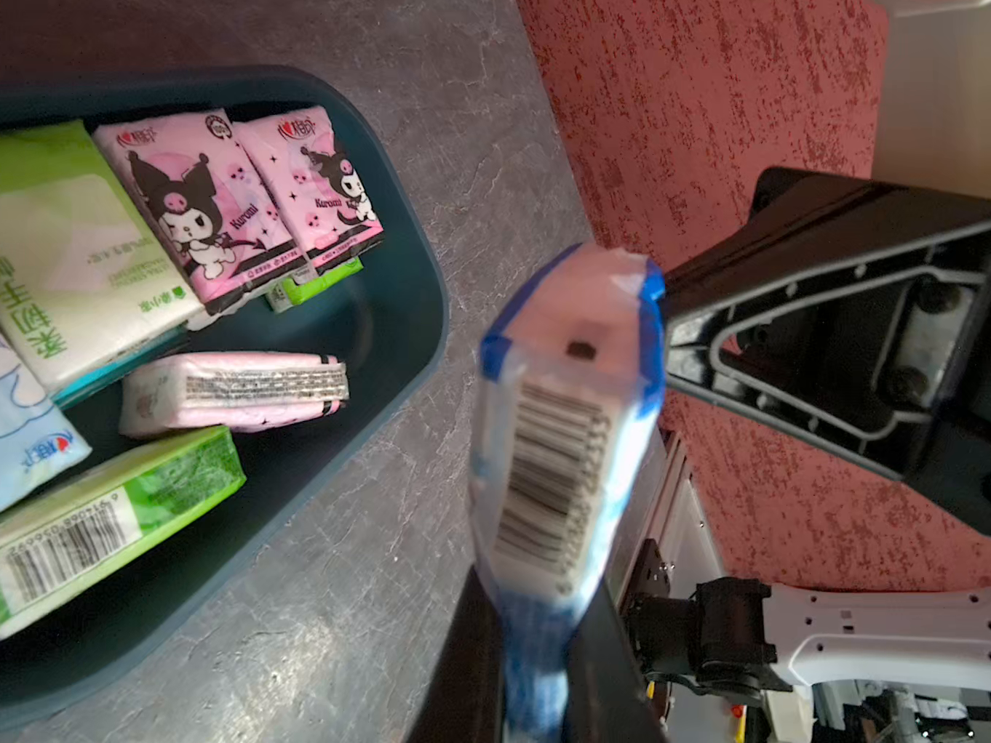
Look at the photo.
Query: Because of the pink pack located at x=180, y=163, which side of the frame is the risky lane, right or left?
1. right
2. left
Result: 2.
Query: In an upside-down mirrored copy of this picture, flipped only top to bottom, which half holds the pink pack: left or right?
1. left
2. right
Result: 1.
